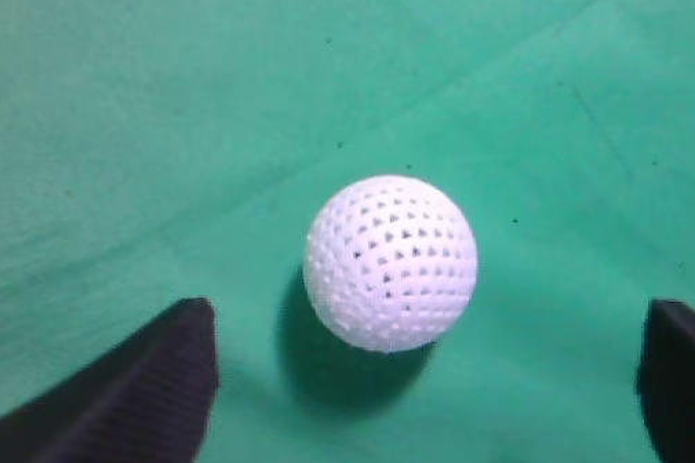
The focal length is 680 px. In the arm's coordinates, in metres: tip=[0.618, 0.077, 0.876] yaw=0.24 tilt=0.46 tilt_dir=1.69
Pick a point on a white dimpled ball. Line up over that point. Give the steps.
White dimpled ball: pixel (390, 261)
Where the gripper would land: (425, 332)
Error right in the image ≈ -0.007 m
Error up in the image ≈ 0.014 m
Image right, in the arm's axes = (cos(yaw), sin(yaw)) = (cos(0.24), sin(0.24)) = (0.971, 0.238)
Image up, in the arm's axes = (-sin(yaw), cos(yaw)) = (-0.238, 0.971)
Move = error right * image right + error up * image up = -0.007 * (0.971, 0.238) + 0.014 * (-0.238, 0.971) = (-0.010, 0.012) m
Goal = tip + move = (0.618, 0.077) + (-0.010, 0.012) = (0.608, 0.089) m
Length of the move = sqrt((-0.010)^2 + 0.012^2) = 0.016 m
Lined up to begin with (within 0.02 m)? 0.016 < 0.02, so yes
